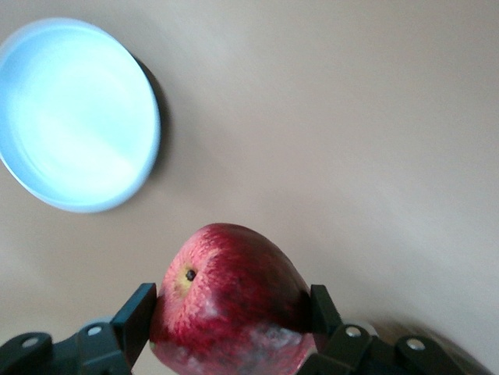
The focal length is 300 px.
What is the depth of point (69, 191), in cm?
35.5
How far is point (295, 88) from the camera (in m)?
0.326
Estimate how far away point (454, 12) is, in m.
0.298
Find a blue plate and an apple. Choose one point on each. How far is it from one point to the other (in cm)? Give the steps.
Blue plate: at (80, 113), depth ~ 34.6 cm
Apple: at (232, 314), depth ~ 12.0 cm
Difference across the image ~ 23.5 cm
Depth difference = 34.6 - 12.0 = 22.6 cm
Total distance = sqrt(difference across the image**2 + depth difference**2) = sqrt(23.5**2 + 22.6**2) = 32.6 cm
